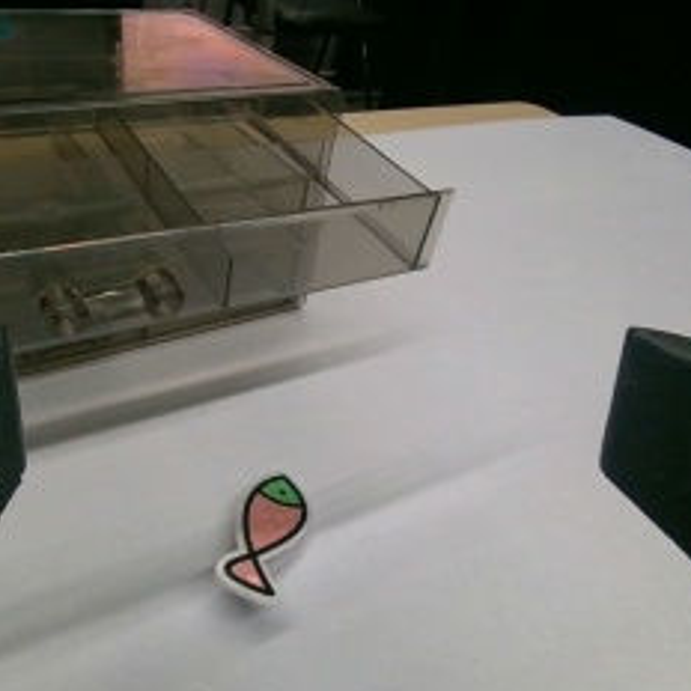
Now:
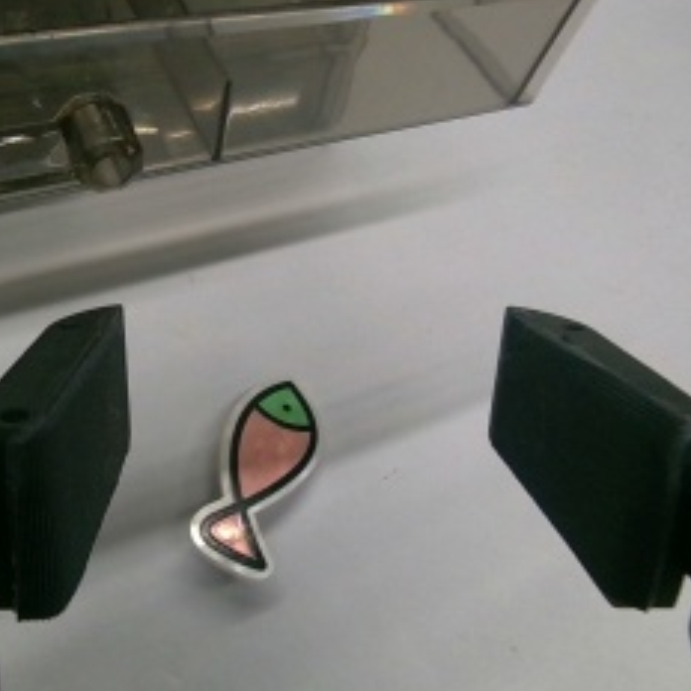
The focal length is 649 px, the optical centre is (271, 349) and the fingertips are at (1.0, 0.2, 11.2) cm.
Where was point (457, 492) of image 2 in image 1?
[420, 550]
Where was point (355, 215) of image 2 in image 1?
[325, 361]
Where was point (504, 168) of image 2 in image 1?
[436, 324]
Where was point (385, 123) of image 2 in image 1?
[332, 282]
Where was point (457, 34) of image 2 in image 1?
[372, 226]
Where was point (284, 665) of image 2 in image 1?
[295, 675]
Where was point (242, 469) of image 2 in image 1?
[253, 532]
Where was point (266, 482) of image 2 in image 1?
[271, 539]
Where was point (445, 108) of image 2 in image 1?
[370, 272]
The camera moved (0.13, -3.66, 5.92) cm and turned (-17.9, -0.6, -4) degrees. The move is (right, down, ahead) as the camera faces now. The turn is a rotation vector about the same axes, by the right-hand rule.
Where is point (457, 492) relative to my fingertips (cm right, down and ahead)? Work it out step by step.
Match in image 1: (420, 550)
Lens distortion: small
With the camera's turn undone = (420, 550) rotated by (17.9, 0.6, 4) degrees = (413, 351)
Shift in y = 351 − 492 = -141 px
Pixels from centre = 351 − 349 = 2 px
Depth = (focal length × move down − pixels from centre × move ahead) ÷ shift = (649 × (-3.66) − 2 × 5.92) ÷ (-141) = (-2375.34 − 11.84) ÷ (-141) = -2387.18 ÷ (-141) = 16.9 cm
Right of the camera = (x − centre x) × depth ÷ focal length = (457 − 271) × 16.9 ÷ 649 = 4.8 cm
Down from the camera = (y − centre y) × depth ÷ focal length = (492 − 349) × 16.9 ÷ 649 = 3.7 cm
Offset = (right, down, depth) − fingertips = (4.8, 3.7, 16.9) − (1.0, 0.2, 11.2) = (3.8, 3.5, 5.7) cm
Between the fingers? no
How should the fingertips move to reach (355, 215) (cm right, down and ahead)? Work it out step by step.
Match in image 1: (325, 361)
Lens distortion: small
With the camera's turn undone = (325, 361) rotated by (17.9, 0.6, 4) degrees = (341, 157)
Shift in y = 157 − 215 = -58 px
Pixels from centre = 157 − 349 = -192 px
Depth = (focal length × move down − pixels from centre × move ahead) ÷ shift = (649 × (-3.66) − (-192) × 5.92) ÷ (-58) = (-2375.34 − (-1136.64)) ÷ (-58) = -1238.7 ÷ (-58) = 21.4 cm
Right of the camera = (x − centre x) × depth ÷ focal length = (355 − 271) × 21.4 ÷ 649 = 2.8 cm
Down from the camera = (y − centre y) × depth ÷ focal length = (215 − 349) × 21.4 ÷ 649 = -4.4 cm
Offset = (right, down, depth) − fingertips = (2.8, -4.4, 21.4) − (1.0, 0.2, 11.2) = (1.8, -4.6, 10.2) cm
Between the fingers? no
